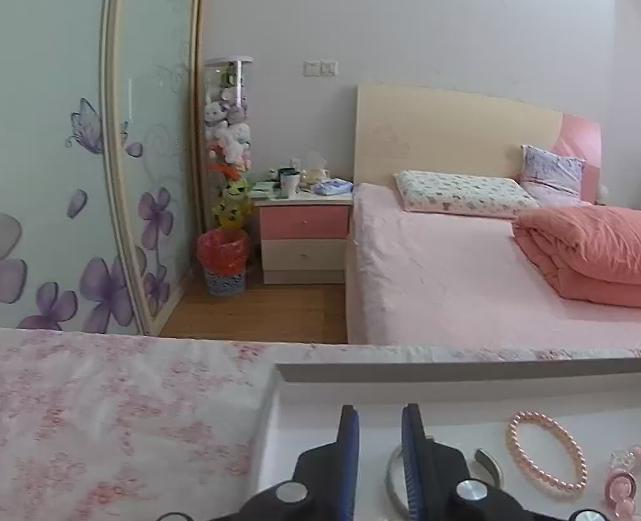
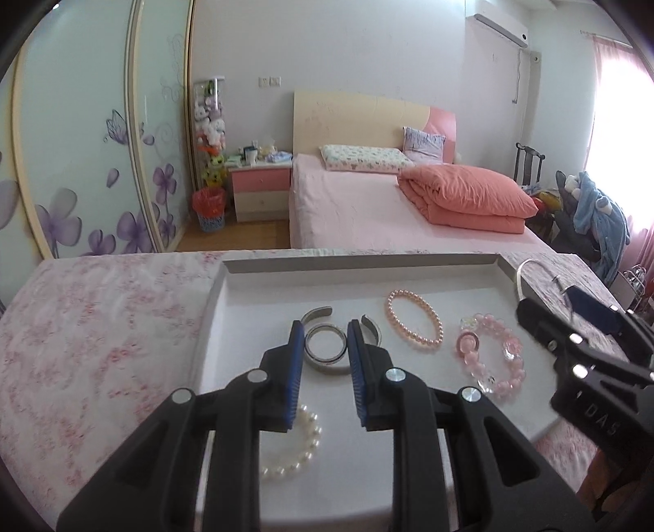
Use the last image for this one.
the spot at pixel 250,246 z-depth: 161.5 centimetres.
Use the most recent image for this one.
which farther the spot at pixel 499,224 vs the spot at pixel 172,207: The spot at pixel 172,207.
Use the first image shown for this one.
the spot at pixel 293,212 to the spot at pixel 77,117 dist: 109.6 centimetres.
